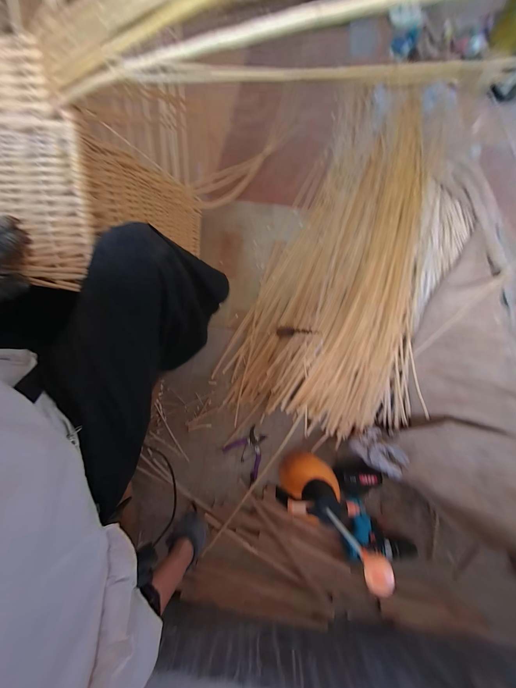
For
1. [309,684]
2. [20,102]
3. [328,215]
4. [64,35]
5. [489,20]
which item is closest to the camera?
[64,35]

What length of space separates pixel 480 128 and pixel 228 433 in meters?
1.972

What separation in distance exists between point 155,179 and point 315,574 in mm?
1032

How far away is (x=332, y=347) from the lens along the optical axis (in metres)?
0.658

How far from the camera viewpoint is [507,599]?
532 millimetres

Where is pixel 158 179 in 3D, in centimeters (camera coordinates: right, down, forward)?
(-23.2, -38.3, 51.2)

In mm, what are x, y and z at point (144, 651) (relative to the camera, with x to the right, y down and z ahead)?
(-129, 349, 250)

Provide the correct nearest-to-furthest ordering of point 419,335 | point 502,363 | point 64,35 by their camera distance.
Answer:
point 64,35 < point 502,363 < point 419,335

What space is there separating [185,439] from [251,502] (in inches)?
10.13

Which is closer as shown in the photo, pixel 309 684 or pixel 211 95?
pixel 309 684

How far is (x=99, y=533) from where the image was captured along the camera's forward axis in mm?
225

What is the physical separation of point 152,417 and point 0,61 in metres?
0.707

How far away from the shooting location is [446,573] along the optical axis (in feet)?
1.791

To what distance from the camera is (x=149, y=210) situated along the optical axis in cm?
48.3

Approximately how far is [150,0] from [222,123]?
64.9cm

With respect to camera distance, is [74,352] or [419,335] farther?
[419,335]

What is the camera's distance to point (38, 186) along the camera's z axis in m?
0.316

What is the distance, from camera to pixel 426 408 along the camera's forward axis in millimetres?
586

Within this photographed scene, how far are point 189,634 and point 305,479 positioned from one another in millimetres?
394

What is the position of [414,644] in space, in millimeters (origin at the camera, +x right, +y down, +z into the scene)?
(341, 655, 479)

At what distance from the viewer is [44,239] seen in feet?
1.108

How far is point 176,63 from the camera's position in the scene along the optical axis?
27.1cm
